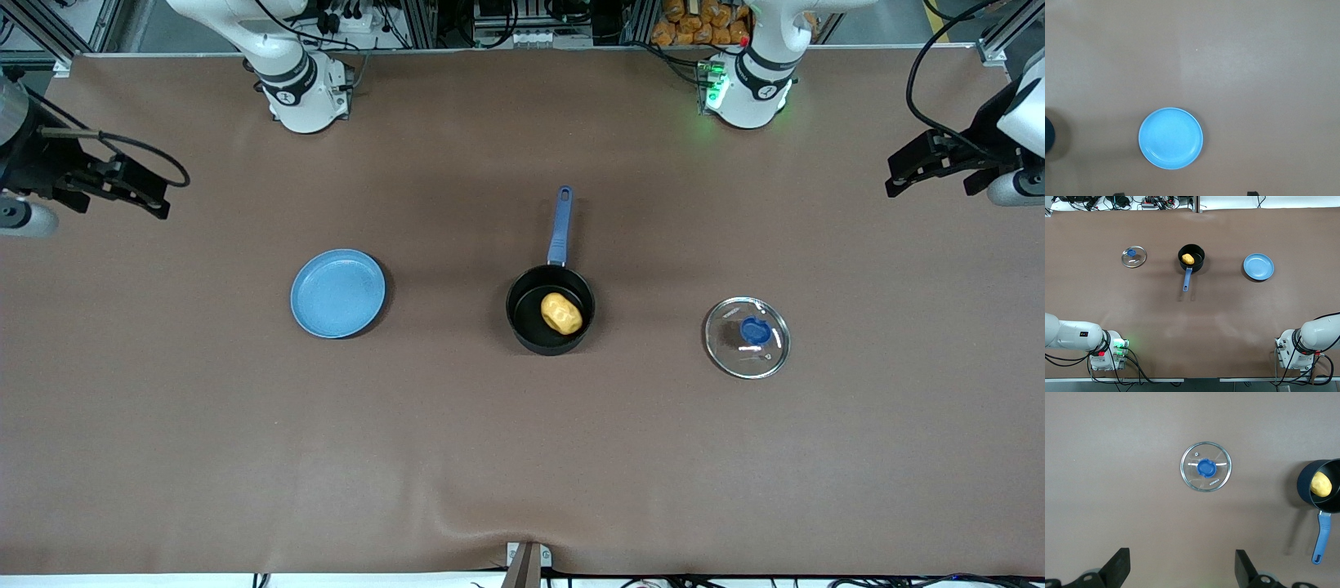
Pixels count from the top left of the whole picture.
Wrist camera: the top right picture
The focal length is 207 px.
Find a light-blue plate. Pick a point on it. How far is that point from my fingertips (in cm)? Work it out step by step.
Where the fingertips would meet: at (1186, 195), depth ≈ 16.4 cm
Light-blue plate: at (1170, 138), depth ≈ 65.8 cm
Forward = object depth − fingertip depth = 65.8 − 16.4 = 49.4 cm
Right of the fingertips ≈ -8.4 cm
Down from the fingertips ≈ -0.4 cm
Distance = √(forward² + right² + down²) = √(49.4² + (-8.4)² + (-0.4)²) = 50.1 cm
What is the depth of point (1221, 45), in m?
0.62
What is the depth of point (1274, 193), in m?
0.72
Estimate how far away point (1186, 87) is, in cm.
64.0
